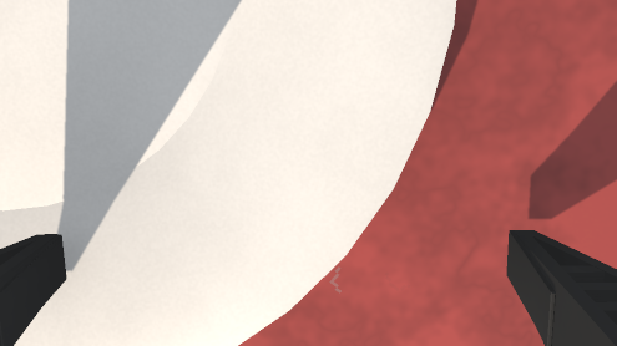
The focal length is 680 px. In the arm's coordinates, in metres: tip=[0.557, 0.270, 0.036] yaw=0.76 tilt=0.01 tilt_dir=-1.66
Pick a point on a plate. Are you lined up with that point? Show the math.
Plate: at (181, 111)
Going straight down, the gripper lands at: (290, 233)
Error right in the image ~ -0.021 m
Error up in the image ~ 0.028 m
Image right, in the arm's axes = (cos(yaw), sin(yaw)) = (cos(0.76), sin(0.76)) = (0.725, 0.689)
Image up, in the arm's axes = (-sin(yaw), cos(yaw)) = (-0.689, 0.725)
Move = error right * image right + error up * image up = -0.021 * (0.725, 0.689) + 0.028 * (-0.689, 0.725) = (-0.035, 0.006) m
Target = tip + move = (0.557, 0.270) + (-0.035, 0.006) = (0.522, 0.276) m
Length of the move = sqrt((-0.035)**2 + 0.006**2) = 0.036 m
Lined up (within 0.02 m)? 0.036 >= 0.02, so no
